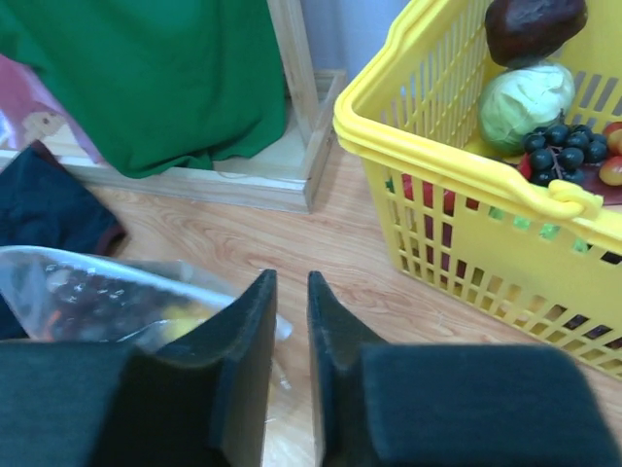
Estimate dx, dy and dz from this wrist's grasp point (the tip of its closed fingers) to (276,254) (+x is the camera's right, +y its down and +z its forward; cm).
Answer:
(-3.4, 1.0, 33.1)

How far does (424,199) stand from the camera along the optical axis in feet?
0.908

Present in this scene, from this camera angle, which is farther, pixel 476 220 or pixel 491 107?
pixel 491 107

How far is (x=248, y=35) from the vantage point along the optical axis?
46.7 cm

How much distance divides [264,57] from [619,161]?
1.346 ft

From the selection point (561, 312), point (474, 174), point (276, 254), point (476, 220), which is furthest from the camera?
point (276, 254)

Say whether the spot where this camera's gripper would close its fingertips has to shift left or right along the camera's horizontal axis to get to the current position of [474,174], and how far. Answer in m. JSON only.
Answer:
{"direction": "right", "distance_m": 0.095}

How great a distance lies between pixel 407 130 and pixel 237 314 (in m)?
0.281

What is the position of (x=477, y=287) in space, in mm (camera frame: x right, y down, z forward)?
(154, 51, 342)

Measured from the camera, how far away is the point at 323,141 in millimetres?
512

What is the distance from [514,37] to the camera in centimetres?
35.5

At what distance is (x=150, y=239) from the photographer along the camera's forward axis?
1.741 feet

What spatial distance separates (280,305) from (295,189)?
141 mm

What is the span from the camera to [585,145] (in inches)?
13.15

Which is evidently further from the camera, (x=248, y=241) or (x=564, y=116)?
(x=248, y=241)

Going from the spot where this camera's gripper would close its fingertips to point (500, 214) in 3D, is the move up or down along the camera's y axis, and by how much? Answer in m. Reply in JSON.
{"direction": "up", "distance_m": 0.030}

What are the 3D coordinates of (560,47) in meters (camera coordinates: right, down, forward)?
(0.243, -0.177, 0.360)

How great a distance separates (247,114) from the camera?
0.554 m

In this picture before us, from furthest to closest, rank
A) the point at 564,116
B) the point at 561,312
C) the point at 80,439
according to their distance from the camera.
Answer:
the point at 564,116 > the point at 561,312 > the point at 80,439

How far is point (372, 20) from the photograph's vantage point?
54.3 centimetres

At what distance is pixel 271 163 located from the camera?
56.0 centimetres

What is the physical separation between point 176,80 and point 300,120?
15.8 centimetres

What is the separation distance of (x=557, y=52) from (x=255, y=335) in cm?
47.2

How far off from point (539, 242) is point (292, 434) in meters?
0.282

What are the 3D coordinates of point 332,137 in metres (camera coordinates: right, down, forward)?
(0.036, -0.137, 0.554)

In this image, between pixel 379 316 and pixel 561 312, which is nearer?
pixel 561 312

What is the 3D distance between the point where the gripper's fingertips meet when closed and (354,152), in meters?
0.130
